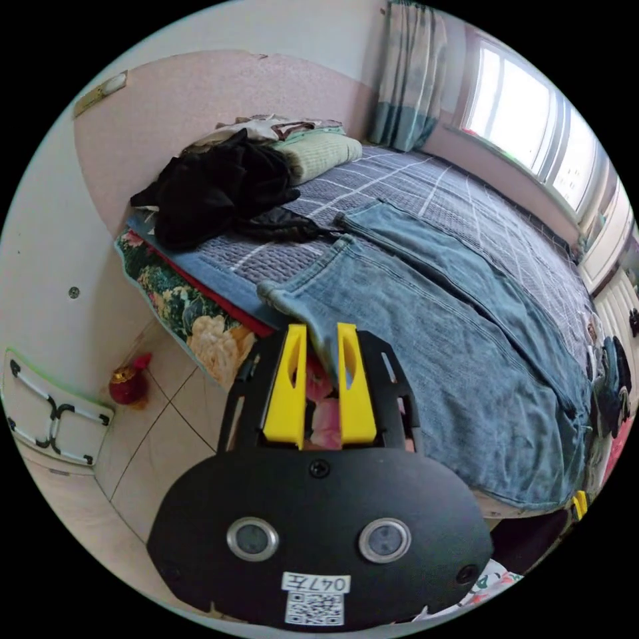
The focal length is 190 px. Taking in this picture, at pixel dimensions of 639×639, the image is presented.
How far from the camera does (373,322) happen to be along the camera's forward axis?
0.682 feet

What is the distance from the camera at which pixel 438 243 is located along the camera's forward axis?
0.336 meters

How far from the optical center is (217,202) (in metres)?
0.240

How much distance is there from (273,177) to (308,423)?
0.402 meters

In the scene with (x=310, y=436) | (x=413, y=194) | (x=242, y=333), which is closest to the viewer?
(x=310, y=436)

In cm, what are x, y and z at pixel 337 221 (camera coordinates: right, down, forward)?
(2.9, -19.3, 32.3)

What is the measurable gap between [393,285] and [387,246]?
0.327ft

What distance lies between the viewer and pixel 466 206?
538 mm

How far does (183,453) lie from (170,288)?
70.4cm

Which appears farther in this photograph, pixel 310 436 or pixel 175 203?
pixel 175 203

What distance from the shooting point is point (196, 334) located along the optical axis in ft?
0.697

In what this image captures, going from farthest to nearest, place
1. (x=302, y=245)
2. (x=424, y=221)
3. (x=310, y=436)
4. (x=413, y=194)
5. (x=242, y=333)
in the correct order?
(x=413, y=194) > (x=424, y=221) > (x=302, y=245) > (x=242, y=333) > (x=310, y=436)

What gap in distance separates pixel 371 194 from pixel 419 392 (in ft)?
1.681

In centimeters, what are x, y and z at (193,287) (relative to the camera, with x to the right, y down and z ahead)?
(-19.0, -5.4, 23.6)

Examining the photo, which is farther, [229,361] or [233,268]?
[233,268]

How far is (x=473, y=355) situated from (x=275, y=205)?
431mm

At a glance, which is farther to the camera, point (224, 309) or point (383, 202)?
point (383, 202)

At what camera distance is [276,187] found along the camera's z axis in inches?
11.82

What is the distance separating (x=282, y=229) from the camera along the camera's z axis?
0.275m

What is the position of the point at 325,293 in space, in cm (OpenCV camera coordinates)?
(0.5, -3.6, 22.1)

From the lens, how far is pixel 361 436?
6.1cm

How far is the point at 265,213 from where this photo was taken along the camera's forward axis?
12.61 inches

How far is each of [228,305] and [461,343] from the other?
302 millimetres
